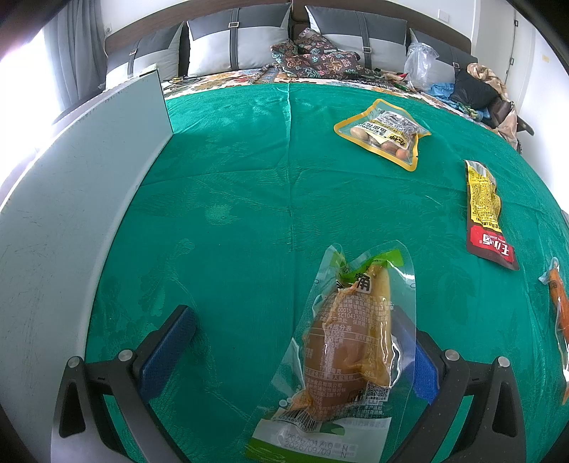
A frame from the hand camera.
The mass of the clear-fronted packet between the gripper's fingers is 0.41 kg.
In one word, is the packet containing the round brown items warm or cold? The photo cannot show the temperature of the packet, so I am unable to tell.
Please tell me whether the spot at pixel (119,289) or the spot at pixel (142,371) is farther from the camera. The spot at pixel (119,289)
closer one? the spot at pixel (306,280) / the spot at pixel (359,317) The spot at pixel (359,317)
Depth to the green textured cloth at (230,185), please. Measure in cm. ~17.5 cm
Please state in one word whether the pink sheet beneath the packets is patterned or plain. Plain, although the sheet is green rather than pink.
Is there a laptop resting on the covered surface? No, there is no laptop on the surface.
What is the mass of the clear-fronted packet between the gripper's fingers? The mass of that packet is 0.41 kg.
